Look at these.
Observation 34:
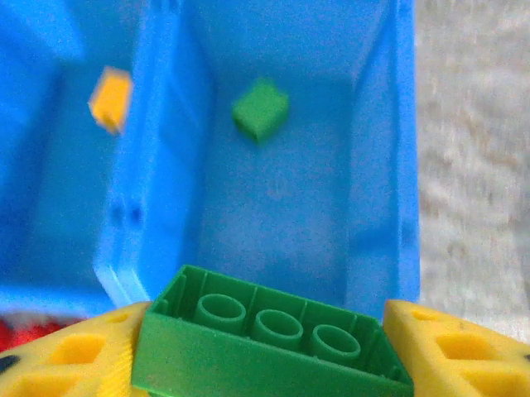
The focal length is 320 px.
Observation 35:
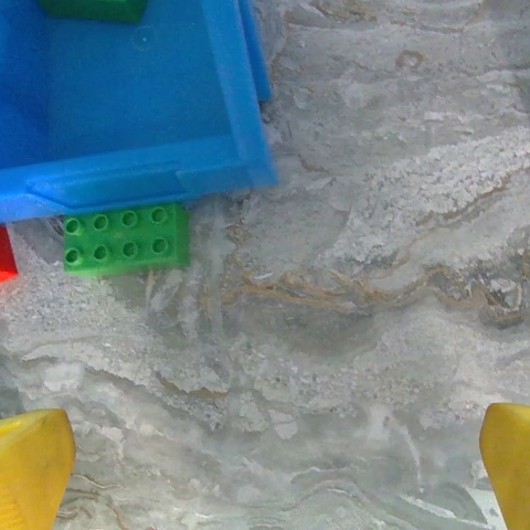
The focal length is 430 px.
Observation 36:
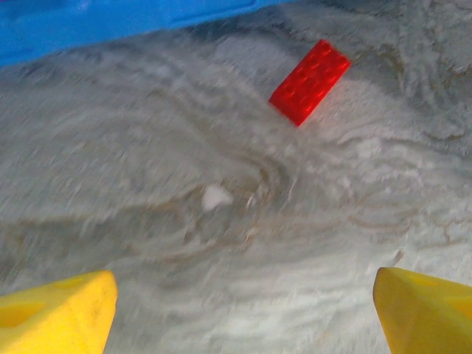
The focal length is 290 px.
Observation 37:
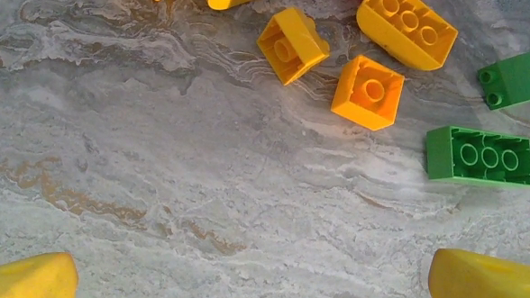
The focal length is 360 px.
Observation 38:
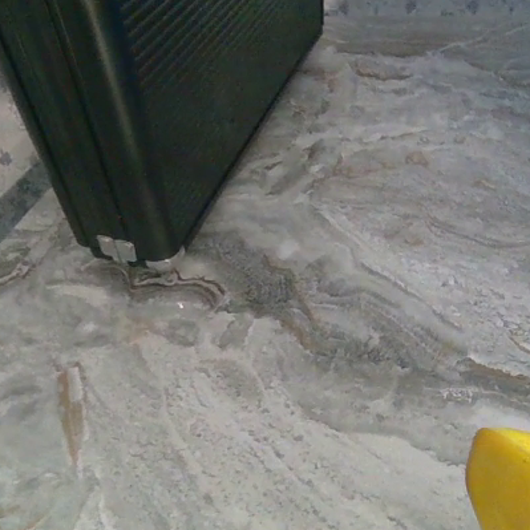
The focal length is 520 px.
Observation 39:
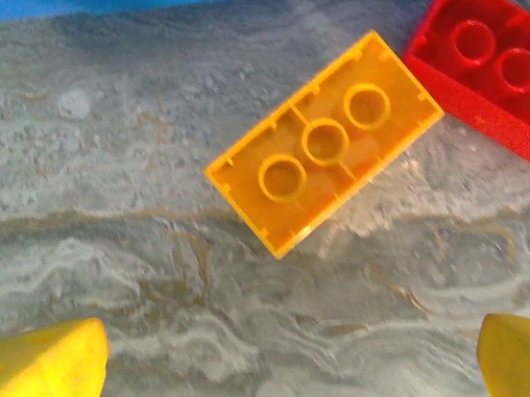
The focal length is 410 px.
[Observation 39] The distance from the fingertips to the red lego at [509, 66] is 4.0 in.
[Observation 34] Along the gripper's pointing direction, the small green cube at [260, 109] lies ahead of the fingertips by 7.9 in.
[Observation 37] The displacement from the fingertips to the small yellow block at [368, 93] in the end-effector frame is 2.7 in right, 0.3 in up and 5.1 in forward.
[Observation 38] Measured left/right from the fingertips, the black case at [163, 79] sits 0.7 in left.
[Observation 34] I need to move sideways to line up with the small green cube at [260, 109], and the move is 0.2 in left.
